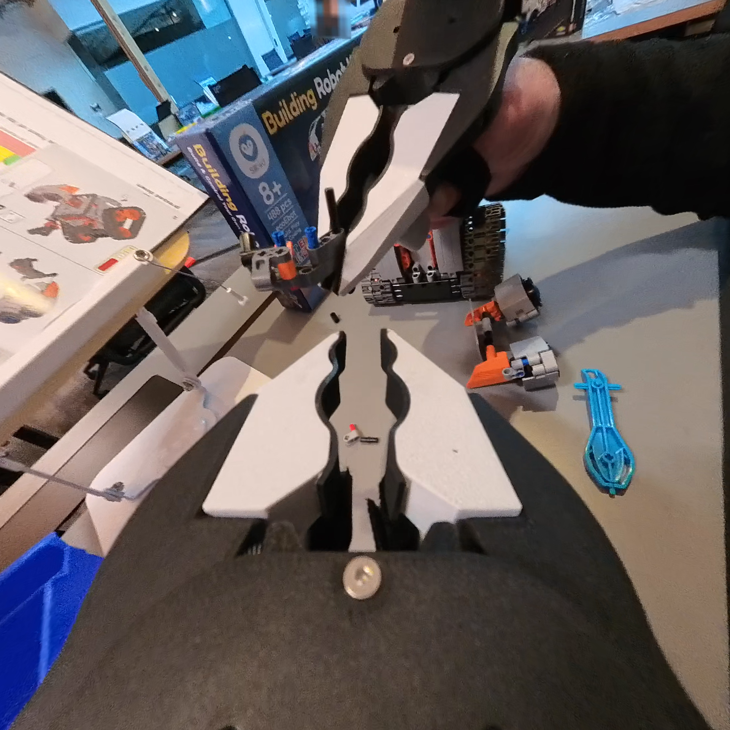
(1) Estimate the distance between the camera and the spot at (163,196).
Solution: about 30.8 centimetres
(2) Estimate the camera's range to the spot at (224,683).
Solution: about 3.9 centimetres
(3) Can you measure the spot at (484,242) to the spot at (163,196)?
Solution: about 32.4 centimetres
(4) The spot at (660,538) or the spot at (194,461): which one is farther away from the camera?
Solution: the spot at (660,538)
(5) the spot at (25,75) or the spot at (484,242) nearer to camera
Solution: the spot at (484,242)
